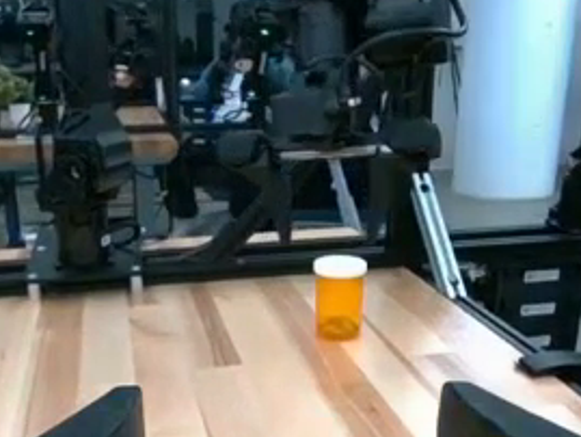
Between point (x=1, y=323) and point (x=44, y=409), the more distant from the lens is point (x=1, y=323).
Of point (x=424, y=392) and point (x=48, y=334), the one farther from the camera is point (x=48, y=334).
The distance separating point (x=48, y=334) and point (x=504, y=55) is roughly 147.1 inches.
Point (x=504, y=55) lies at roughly 156.2 inches from the camera.
